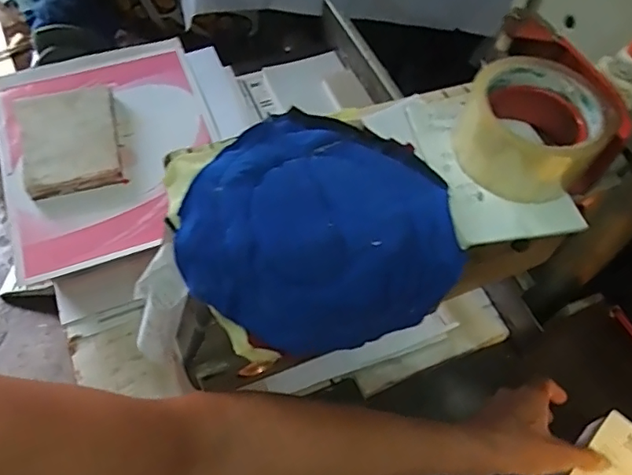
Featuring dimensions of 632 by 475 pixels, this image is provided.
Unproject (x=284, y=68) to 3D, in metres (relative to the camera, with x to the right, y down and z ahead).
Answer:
(-0.050, -0.270, 0.852)

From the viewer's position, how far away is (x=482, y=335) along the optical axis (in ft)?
2.008

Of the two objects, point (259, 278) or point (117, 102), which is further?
point (117, 102)

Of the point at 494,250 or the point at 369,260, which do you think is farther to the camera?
the point at 494,250

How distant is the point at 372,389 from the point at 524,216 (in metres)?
0.293

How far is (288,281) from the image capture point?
1.113ft

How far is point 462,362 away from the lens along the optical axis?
619 mm

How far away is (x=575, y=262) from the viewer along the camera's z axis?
22.06 inches

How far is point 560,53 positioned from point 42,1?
3.145 ft

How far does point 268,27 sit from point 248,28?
1.81 inches

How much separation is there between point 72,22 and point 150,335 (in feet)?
2.476

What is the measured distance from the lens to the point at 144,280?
0.426 metres

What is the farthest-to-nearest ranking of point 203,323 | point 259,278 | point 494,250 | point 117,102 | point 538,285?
point 117,102
point 538,285
point 494,250
point 203,323
point 259,278

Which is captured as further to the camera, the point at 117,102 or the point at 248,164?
the point at 117,102

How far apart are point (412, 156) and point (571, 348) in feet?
1.295

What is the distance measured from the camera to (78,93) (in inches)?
25.52

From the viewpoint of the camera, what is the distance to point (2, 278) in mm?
1710

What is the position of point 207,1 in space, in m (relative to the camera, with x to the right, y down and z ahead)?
(-0.181, -0.394, 0.894)

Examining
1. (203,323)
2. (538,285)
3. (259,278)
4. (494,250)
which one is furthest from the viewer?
(538,285)

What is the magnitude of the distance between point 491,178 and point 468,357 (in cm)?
30.9

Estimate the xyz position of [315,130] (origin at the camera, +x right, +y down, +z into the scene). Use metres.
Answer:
(0.000, -0.076, 0.382)

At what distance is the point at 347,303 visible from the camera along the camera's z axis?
0.344 m

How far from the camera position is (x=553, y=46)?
386mm
